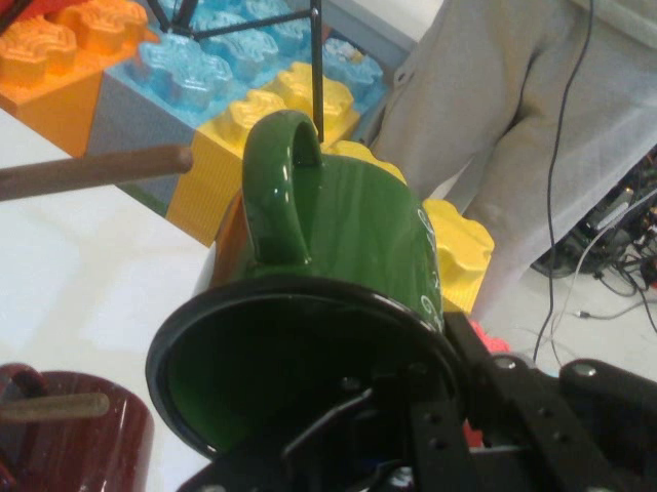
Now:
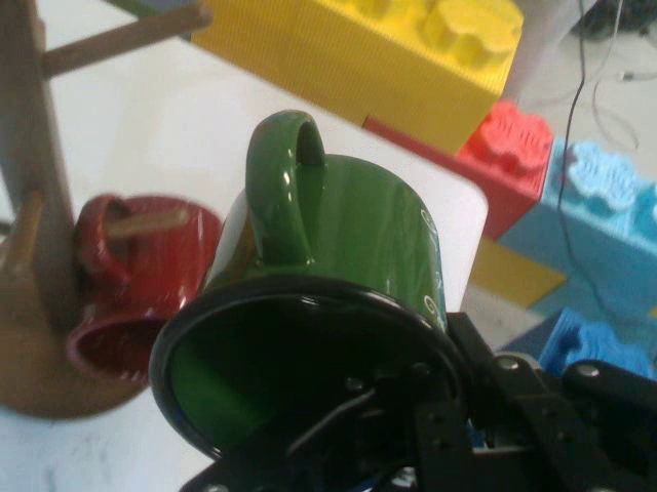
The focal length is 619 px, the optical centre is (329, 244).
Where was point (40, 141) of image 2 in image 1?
out of view
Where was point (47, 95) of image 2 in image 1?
out of view
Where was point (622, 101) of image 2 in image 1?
[580, 337]
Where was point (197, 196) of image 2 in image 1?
[132, 379]
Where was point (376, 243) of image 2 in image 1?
moved
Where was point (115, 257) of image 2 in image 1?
[2, 448]
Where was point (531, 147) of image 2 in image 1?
hidden
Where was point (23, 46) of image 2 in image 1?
out of view
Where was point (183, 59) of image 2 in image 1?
[151, 231]
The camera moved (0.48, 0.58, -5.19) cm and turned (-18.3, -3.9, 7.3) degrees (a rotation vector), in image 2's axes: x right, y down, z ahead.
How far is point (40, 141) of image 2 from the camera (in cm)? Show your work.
Same point in image 1: out of view, so can't triangulate
Estimated depth ≈ 24.9 cm
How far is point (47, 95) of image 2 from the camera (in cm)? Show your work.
Same point in image 1: out of view, so can't triangulate
Estimated depth ≈ 23.1 cm
